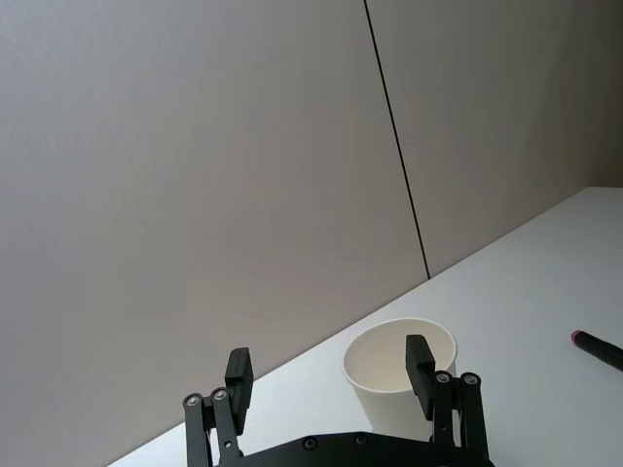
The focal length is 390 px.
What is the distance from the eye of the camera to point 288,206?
481 millimetres

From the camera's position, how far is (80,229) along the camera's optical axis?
1.246 ft

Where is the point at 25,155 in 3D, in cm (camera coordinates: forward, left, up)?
(35.1, 26.6, 6.7)

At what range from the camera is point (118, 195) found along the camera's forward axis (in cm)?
39.1

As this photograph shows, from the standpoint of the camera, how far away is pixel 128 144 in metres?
0.389

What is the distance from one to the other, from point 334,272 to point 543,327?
25.6 cm

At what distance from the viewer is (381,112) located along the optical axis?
20.57 inches

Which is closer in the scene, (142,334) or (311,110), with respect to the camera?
(142,334)

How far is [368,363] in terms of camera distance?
326 millimetres

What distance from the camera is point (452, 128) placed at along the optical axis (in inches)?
22.98

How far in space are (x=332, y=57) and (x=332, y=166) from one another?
5.33 inches

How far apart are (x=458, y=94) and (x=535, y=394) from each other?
0.424 m

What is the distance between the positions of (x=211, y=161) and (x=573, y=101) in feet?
2.209

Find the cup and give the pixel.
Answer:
(399, 375)

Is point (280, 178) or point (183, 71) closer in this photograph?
point (183, 71)

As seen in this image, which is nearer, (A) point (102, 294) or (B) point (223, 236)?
(A) point (102, 294)

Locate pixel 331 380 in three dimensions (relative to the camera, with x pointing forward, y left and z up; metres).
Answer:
(0.450, -0.022, -0.180)

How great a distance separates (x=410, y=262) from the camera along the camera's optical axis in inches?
23.13
